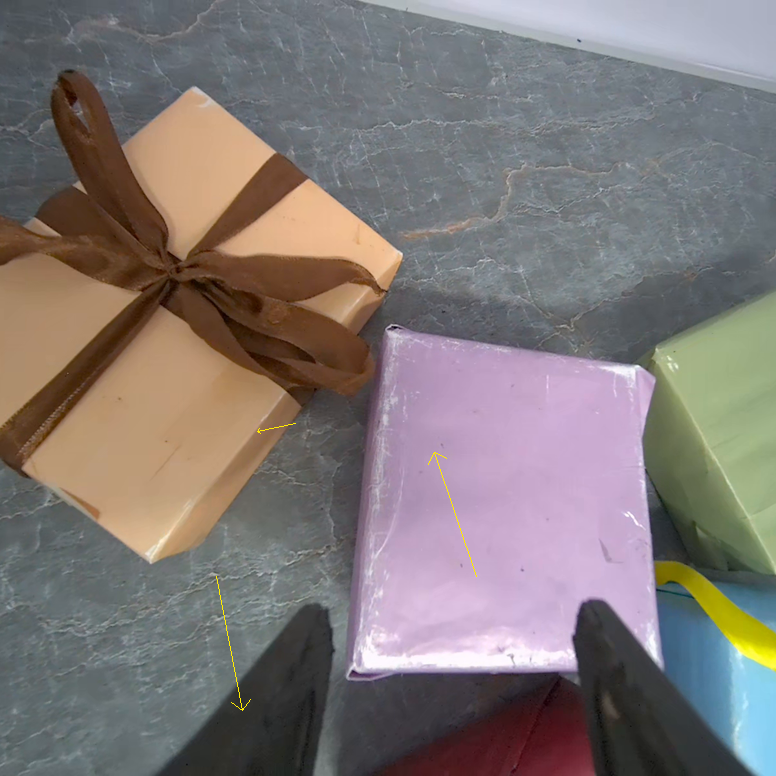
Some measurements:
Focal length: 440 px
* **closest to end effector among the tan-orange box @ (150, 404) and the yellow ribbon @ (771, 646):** tan-orange box
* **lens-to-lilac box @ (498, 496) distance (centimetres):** 19
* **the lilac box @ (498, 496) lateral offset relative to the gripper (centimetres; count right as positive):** 2
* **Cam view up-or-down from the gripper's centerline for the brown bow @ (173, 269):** up
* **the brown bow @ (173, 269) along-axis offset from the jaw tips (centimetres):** 12
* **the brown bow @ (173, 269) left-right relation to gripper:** left
